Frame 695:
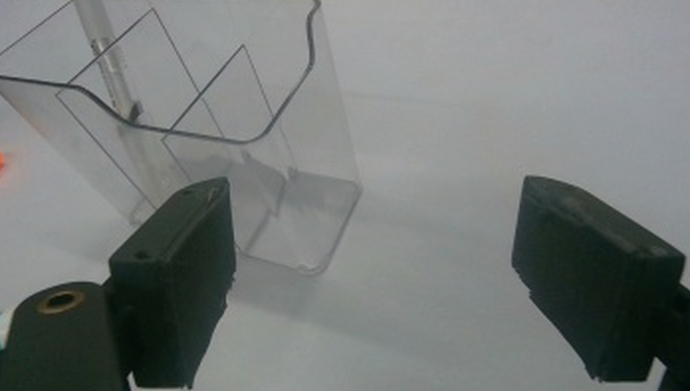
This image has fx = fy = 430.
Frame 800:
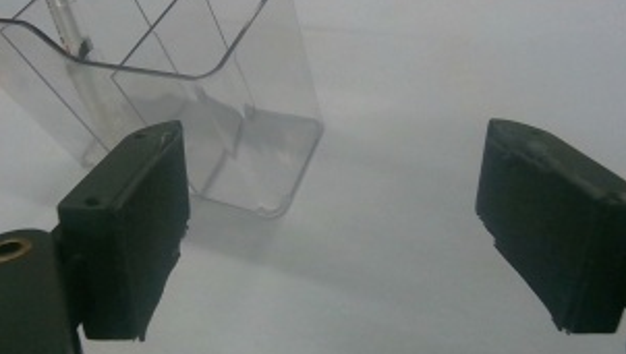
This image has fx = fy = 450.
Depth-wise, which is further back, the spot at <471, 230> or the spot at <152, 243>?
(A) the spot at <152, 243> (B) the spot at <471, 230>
(B)
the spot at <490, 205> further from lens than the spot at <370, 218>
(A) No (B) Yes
(A)
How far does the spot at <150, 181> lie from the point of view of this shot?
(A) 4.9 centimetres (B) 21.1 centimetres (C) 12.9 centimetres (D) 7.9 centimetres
(D)
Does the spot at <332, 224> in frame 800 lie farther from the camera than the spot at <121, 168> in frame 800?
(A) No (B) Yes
(B)
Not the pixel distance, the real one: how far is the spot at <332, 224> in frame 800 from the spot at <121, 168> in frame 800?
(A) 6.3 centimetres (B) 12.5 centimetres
(B)
